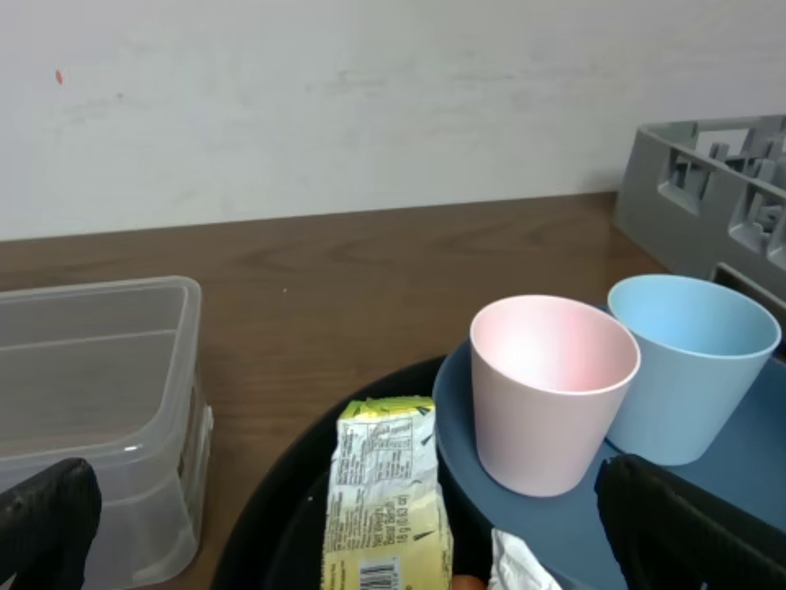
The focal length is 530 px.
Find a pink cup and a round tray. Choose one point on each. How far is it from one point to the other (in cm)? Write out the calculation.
Pink cup: at (555, 358), depth ≈ 28.5 cm
Round tray: at (785, 461), depth ≈ 26.8 cm
Offset across the image ≈ 12.2 cm
Depth offset = 28.5 − 26.8 = 1.7 cm
Distance = √(offset across the image² + depth offset²) = √(12.2² + 1.7²) = 12.3 cm
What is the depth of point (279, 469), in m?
0.279
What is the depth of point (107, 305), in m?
0.297
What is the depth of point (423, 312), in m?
0.437
